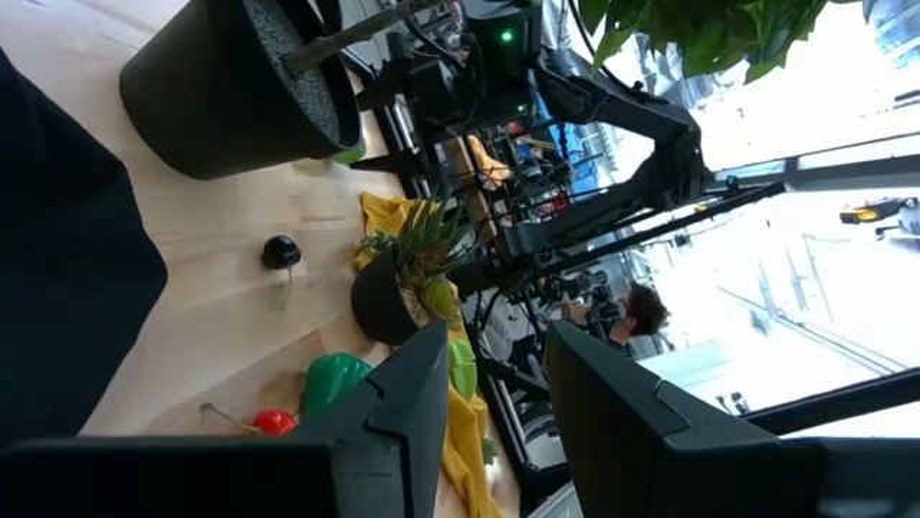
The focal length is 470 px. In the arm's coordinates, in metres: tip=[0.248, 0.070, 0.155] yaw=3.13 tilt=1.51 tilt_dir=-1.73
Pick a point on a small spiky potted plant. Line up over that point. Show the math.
Small spiky potted plant: pixel (404, 297)
Going straight down, the gripper lands: left of the image
Error right in the image ≈ 0.121 m
Error up in the image ≈ 0.263 m
Image right, in the arm's axes = (cos(yaw), sin(yaw)) = (cos(3.13), sin(3.13)) = (-1.000, 0.012)
Image up, in the arm's axes = (-sin(yaw), cos(yaw)) = (-0.012, -1.000)
Move = error right * image right + error up * image up = 0.121 * (-1.000, 0.012) + 0.263 * (-0.012, -1.000) = (-0.124, -0.262) m
Goal = tip + move = (0.248, 0.070) + (-0.124, -0.262) = (0.124, -0.192) m
Length of the move = sqrt((-0.124)^2 + (-0.262)^2) = 0.290 m
Lined up to begin with (within 0.02 m)? 0.290 >= 0.02, so no
